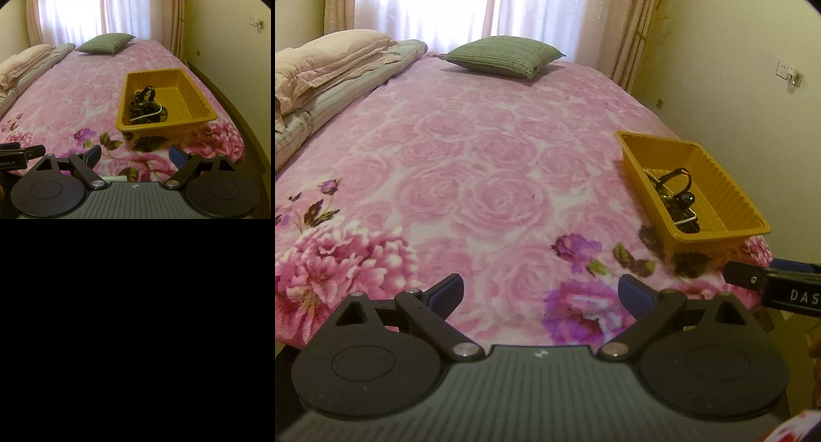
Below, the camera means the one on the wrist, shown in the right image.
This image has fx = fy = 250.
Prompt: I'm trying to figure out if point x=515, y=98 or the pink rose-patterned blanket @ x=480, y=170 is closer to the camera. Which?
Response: the pink rose-patterned blanket @ x=480, y=170

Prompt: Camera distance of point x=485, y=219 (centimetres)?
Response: 30.9 centimetres

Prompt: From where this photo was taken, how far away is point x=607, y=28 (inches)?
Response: 62.0 inches

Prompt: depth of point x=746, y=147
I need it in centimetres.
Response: 108.3 centimetres

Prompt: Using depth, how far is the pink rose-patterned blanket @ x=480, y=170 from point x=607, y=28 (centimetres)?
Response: 194.6 centimetres

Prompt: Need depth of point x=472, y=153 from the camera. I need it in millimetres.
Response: 422 millimetres

